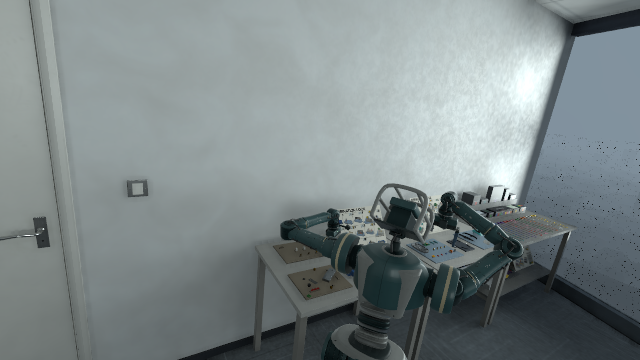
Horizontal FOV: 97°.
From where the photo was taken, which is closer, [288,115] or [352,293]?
[352,293]

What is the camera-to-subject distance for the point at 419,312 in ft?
6.058

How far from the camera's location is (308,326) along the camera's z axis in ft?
7.385

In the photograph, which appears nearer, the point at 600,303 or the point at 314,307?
the point at 314,307

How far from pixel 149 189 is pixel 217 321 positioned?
3.225 ft

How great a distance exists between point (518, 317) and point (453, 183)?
1.345 meters

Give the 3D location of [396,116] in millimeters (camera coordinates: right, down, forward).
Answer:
(575, -477, 2155)

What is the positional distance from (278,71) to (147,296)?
1452 millimetres

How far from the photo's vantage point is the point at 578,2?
2548 mm

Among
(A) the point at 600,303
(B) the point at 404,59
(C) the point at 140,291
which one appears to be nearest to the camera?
(C) the point at 140,291

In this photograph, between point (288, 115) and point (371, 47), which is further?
point (371, 47)

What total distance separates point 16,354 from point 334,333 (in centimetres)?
152.7

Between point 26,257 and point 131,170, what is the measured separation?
22.46 inches

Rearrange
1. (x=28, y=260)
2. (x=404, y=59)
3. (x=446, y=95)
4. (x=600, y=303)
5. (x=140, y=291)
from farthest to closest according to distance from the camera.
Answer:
(x=600, y=303) > (x=446, y=95) > (x=404, y=59) > (x=140, y=291) > (x=28, y=260)

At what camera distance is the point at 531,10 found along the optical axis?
263.1 cm

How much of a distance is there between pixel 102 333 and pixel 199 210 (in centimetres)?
81.1

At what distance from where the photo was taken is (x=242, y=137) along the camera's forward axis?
1.615 m

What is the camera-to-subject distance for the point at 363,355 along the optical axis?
1.070m

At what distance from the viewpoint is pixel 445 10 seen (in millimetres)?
2111

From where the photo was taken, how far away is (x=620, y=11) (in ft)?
8.650

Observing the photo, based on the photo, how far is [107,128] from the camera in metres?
1.297

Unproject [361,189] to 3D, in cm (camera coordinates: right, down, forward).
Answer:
(31.6, 7.2, 217.9)

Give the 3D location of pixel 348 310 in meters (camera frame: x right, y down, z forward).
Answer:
(0.246, 1.126, 2.473)
